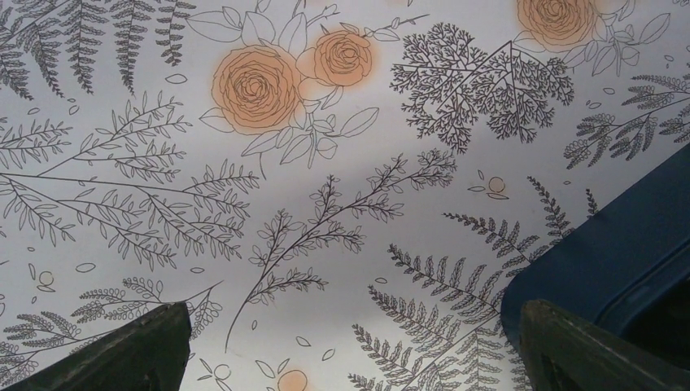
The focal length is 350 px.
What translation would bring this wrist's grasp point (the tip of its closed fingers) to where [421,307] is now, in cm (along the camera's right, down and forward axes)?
(3.1, 1.5, 5.9)

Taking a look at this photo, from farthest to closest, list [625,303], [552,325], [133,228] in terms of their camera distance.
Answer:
[133,228], [625,303], [552,325]

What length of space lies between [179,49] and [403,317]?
0.509 ft

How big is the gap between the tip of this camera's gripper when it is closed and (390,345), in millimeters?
68

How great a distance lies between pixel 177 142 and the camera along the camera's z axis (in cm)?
15.4

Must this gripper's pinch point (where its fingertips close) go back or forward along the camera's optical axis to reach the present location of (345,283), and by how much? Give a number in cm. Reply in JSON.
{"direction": "forward", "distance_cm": 5.9}

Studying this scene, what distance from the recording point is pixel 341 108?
0.520 feet

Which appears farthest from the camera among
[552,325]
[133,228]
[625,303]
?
[133,228]

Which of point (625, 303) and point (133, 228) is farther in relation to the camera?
point (133, 228)

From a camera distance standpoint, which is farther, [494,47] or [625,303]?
[494,47]

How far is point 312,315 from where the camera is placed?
152 mm

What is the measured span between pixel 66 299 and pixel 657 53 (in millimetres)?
290

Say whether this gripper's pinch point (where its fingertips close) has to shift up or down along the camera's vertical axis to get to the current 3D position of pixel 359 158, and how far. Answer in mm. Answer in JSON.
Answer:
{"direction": "up", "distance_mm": 50}

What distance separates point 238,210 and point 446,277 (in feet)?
0.315

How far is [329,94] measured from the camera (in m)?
0.159

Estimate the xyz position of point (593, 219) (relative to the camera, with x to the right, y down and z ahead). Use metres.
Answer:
(0.111, 0.011, 0.157)

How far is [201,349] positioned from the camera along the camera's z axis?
0.149 m

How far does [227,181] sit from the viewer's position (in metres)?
0.154

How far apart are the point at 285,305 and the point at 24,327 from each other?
10.9 centimetres

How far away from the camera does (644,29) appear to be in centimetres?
16.7

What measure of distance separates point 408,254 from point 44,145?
0.166 metres

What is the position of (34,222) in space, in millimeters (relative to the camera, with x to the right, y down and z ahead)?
(-134, 12, 149)

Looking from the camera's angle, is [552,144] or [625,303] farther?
[552,144]

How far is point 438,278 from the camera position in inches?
6.12

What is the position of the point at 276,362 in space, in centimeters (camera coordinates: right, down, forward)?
(-3.0, 7.2, 15.0)

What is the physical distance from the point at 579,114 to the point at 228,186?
165 millimetres

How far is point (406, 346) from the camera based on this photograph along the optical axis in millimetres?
153
